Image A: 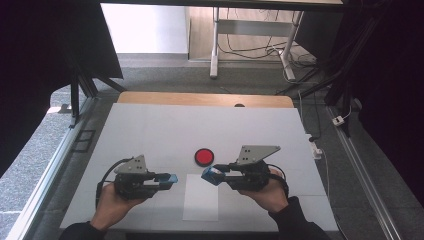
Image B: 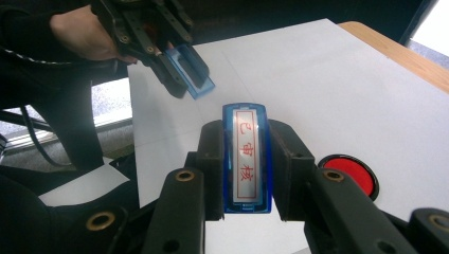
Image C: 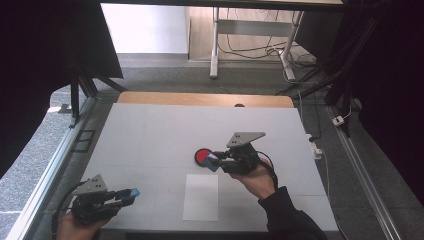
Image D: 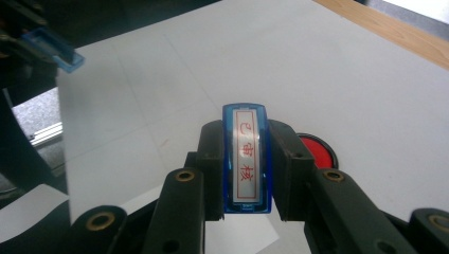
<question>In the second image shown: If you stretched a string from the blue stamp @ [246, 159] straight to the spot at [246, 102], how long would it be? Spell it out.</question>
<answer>thirty centimetres</answer>
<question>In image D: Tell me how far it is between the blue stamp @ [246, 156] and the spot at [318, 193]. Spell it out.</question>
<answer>three centimetres</answer>
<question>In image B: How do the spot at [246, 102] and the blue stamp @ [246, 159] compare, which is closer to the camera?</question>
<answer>the blue stamp @ [246, 159]</answer>
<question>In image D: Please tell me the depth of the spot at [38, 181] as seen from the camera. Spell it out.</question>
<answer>forty-four centimetres</answer>
